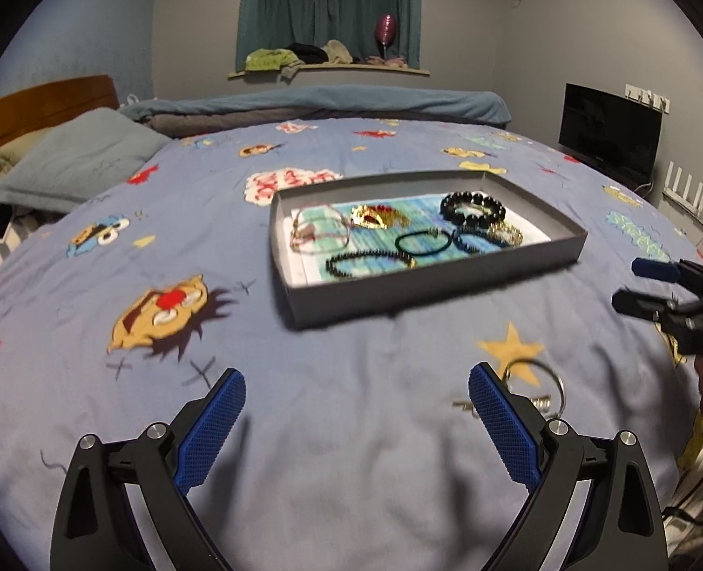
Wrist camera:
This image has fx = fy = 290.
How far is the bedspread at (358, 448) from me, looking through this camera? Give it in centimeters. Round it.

I'd estimate 12 centimeters.

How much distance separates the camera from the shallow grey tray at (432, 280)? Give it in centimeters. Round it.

Maybe 19 centimeters.

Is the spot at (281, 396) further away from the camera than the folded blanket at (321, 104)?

nope

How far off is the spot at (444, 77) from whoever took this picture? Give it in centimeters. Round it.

Somewhere near 190 centimeters.

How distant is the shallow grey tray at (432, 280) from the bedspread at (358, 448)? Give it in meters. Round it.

0.12 meters or so.

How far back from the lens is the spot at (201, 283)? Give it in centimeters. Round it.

Estimated at 22 centimeters.

